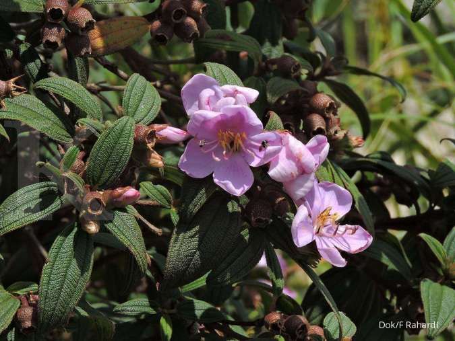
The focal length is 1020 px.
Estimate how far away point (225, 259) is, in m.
0.422
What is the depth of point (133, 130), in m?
0.403
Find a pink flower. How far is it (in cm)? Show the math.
Location: (228, 146)
Endpoints: (184, 152), (281, 141)
Span in pixels = √((281 - 184)² + (152 - 141)²) = 98 px
True span ≈ 4.0 cm
Depth = focal length × true span / span in pixels = 1020 × 4.0 / 98 = 41.6 cm
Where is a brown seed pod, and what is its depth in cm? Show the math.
Location: (80, 21)
Endpoints: (70, 10), (89, 30)
Span in pixels = √((89 - 70)² + (30 - 10)²) = 28 px
True span ≈ 1.2 cm
Depth = focal length × true span / span in pixels = 1020 × 1.2 / 28 = 43.7 cm
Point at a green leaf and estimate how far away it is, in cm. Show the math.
Location: (65, 277)
Endpoints: (46, 331), (79, 229)
Span in pixels = √((79 - 46)² + (331 - 229)²) = 107 px
True span ≈ 4.2 cm
Depth = focal length × true span / span in pixels = 1020 × 4.2 / 107 = 40.0 cm
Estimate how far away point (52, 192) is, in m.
0.411
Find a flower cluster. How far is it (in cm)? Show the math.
Location: (257, 148)
Endpoints: (181, 91), (365, 249)
Span in pixels = √((365 - 181)² + (249 - 91)²) = 243 px
True span ≈ 9.9 cm
Depth = focal length × true span / span in pixels = 1020 × 9.9 / 243 = 41.6 cm
